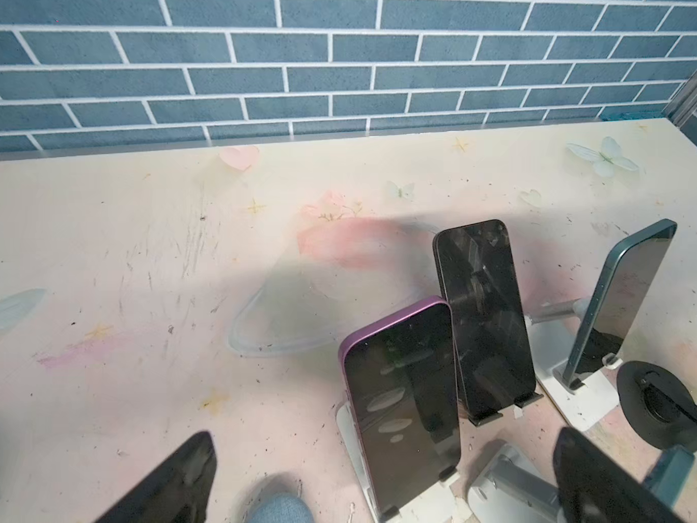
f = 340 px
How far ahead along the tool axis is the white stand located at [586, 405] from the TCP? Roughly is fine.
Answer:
0.18 m
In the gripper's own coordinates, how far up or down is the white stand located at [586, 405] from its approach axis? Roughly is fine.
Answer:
0.20 m down
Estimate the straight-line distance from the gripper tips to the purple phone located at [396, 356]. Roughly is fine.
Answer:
0.10 m
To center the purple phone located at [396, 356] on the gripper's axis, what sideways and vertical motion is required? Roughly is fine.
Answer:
0.01 m to the right; 0.05 m down
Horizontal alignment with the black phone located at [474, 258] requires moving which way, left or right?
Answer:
right
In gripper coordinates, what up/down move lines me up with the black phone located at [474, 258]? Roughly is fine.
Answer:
0.05 m down
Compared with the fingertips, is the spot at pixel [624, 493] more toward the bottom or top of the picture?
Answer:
bottom
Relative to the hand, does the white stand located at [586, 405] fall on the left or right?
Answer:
right
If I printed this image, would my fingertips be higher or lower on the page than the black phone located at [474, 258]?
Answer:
lower
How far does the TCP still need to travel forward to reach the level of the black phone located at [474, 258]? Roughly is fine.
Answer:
0.19 m
